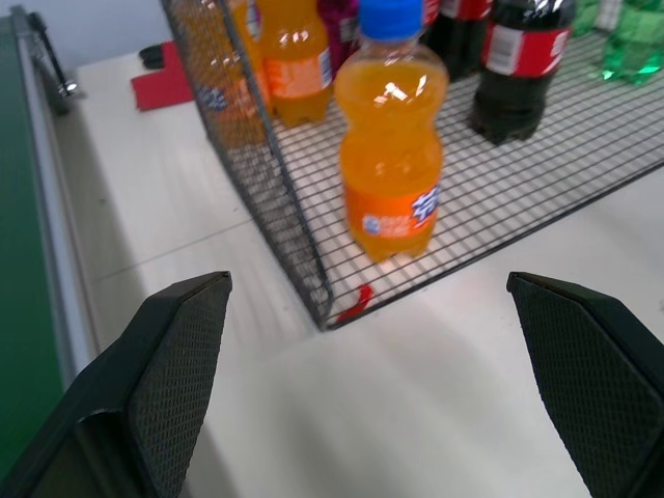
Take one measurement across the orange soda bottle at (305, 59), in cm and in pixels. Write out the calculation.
Physical size ≈ 5.7 cm
Edge pixels: (265, 64), (329, 57)
Size in the image = √((329 − 265)² + (64 − 57)²) = 64 px
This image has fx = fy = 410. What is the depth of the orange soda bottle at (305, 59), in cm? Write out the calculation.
Distance from the camera = focal length × physical size ÷ size in the image = 410 × 5.7 ÷ 64 = 36.5 cm
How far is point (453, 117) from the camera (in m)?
0.396
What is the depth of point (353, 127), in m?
0.220
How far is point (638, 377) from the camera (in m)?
0.061
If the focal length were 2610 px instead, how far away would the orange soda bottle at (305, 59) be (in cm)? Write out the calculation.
Distance from the camera = focal length × physical size ÷ size in the image = 2610 × 5.7 ÷ 64 = 232.5 cm
